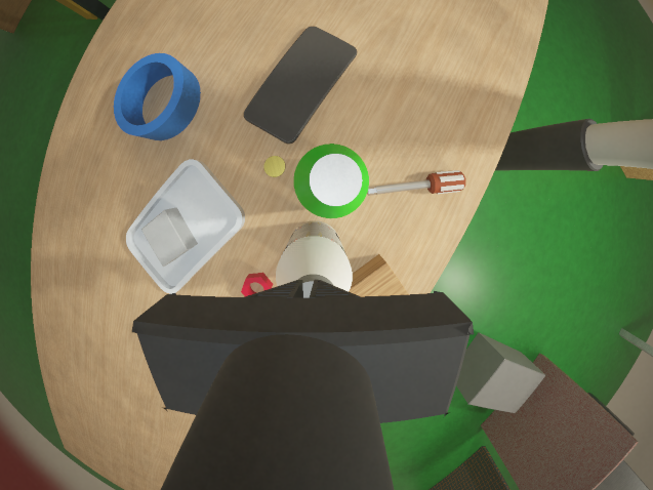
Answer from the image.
What's the z-distance of the block seen at [169, 236] from the camera (m)? Number only.
0.270

What's the z-distance of the tray seen at [199, 214] from the camera (m)? Number only.
0.298

What's the z-distance of the bottle seen at [314, 257] from the camera (m)? Number only.
0.185

What's the z-distance of the nut seen at [255, 278] from the camera (m)? Number only.
0.303

What's the z-distance of the phone seen at [299, 84] from the camera (m)? Number only.
0.266

What's the z-distance of the coin seen at [274, 166] from the camera (m)? Number only.
0.291

What distance is there between the phone seen at [299, 84] and the bottle seen at [314, 257] (m)? Number only.
0.204

Give me the depth of the screwdriver seen at [432, 182]. [m] Number only.
0.282

